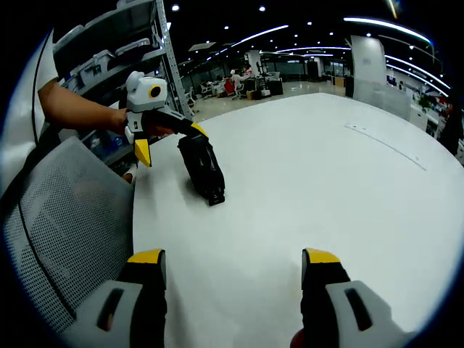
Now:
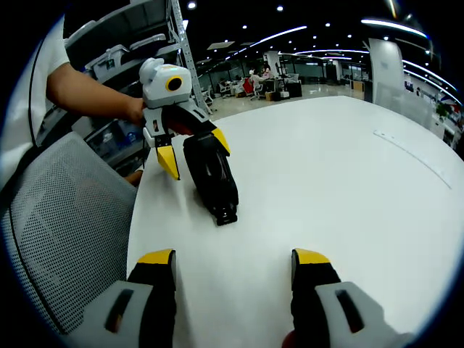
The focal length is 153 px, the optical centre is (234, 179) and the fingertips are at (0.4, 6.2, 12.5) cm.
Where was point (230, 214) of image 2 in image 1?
[219, 195]
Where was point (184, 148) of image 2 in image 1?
[180, 146]
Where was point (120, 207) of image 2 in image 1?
[120, 202]
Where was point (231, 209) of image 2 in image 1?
[219, 192]
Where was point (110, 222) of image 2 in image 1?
[112, 216]
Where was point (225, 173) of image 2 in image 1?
[213, 163]
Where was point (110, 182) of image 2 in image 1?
[109, 180]
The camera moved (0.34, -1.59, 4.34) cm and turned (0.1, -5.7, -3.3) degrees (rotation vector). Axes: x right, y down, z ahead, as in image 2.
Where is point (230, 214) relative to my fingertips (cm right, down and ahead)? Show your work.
In image 1: (219, 195)
Lens distortion: small
With the camera's turn undone = (219, 195) rotated by (-0.1, 5.7, 3.3) degrees = (233, 195)
Shift in y = 195 - 214 = -19 px
Pixels from centre = 195 - 179 = 16 px
Depth = (focal length · move down - pixels from centre · move ahead) / shift = (153 · (-1.59) - 16 · 4.34) / (-19) = (-243.27 - 69.44) / (-19) = -312.71 / (-19) = 16.5 cm
Right of the camera = (x - centre x) · depth / focal length = (230 - 234) · 16.5 / 153 = -0.4 cm
Down from the camera = (y - centre y) · depth / focal length = (214 - 179) · 16.5 / 153 = 3.8 cm
Offset = (right, down, depth) - fingertips = (-0.4, 3.8, 16.5) - (0.4, 6.2, 12.5) = (-0.8, -2.4, 4.0) cm
Would the fingertips close on that exact spot? no
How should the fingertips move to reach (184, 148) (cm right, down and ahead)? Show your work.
In image 1: (180, 146)
Lens distortion: too large to triangulate
Estimated depth ≈ 17.4 cm
Right of the camera ≈ -6.0 cm
Down from the camera ≈ -3.7 cm
Offset = (right, down, depth) - fingertips = (-6.0, -3.7, 17.4) - (0.4, 6.2, 12.5) = (-6.4, -9.9, 4.9) cm
Would the fingertips close on that exact spot? no
